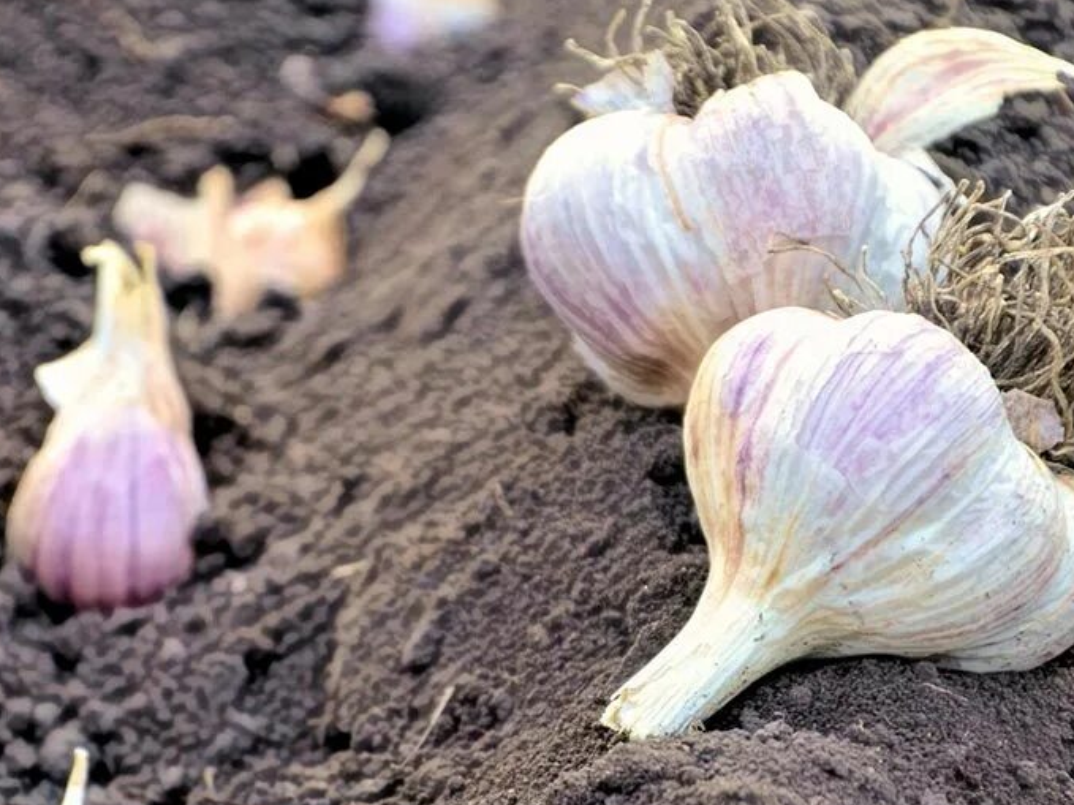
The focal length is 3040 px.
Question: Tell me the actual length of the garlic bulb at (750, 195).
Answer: Approximately 73mm.

